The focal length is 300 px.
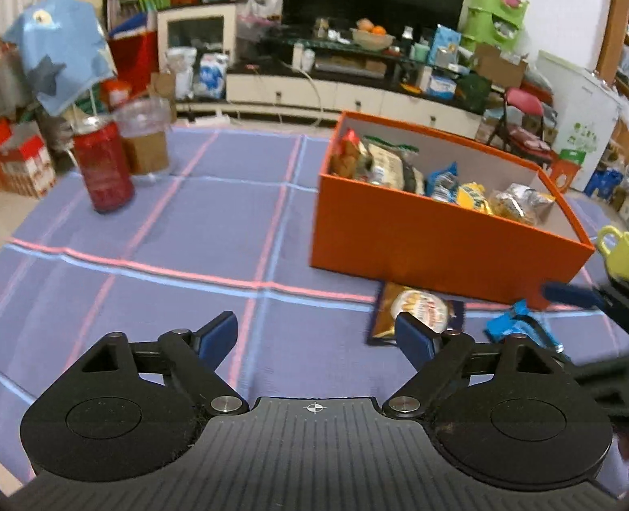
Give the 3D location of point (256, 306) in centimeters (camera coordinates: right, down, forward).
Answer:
(-4.9, 4.3, 25.3)

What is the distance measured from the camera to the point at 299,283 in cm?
27.5

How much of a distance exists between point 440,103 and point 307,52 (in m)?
0.72

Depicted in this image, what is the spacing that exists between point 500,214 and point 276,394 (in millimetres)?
263

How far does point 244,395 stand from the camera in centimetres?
19.8

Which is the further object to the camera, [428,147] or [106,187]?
[428,147]

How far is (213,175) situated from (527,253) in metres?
0.38

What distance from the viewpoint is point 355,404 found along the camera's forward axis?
0.06m

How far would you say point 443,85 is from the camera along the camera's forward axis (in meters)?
1.27

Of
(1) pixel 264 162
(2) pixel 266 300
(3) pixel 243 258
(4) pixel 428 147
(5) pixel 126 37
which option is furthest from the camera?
(5) pixel 126 37

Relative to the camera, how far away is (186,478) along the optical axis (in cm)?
4.1

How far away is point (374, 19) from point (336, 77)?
18.41 inches

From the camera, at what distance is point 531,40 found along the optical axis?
49.90 inches

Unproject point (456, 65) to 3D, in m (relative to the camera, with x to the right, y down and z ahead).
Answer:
(0.743, -0.987, 1.220)

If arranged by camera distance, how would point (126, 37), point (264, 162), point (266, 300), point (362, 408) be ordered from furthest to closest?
point (126, 37) → point (264, 162) → point (266, 300) → point (362, 408)

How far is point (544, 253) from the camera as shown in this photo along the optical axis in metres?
0.22

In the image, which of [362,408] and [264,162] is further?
[264,162]

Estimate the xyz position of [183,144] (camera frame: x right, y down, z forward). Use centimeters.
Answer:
(-22.0, -18.3, 44.6)

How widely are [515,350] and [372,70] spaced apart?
158.4 centimetres

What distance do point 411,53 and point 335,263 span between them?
150.8 cm

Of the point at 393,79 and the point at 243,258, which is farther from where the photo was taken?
the point at 393,79

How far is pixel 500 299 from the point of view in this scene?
27.2 centimetres

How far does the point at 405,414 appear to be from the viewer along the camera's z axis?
0.06 metres
